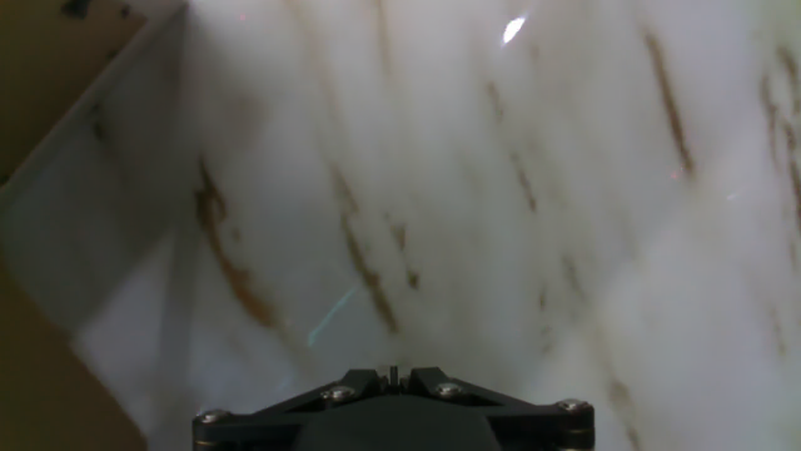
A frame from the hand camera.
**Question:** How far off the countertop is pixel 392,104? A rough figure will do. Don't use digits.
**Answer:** zero centimetres

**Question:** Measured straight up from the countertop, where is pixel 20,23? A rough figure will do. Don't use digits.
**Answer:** twelve centimetres

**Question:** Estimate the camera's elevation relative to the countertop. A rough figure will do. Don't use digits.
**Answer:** thirty-three centimetres

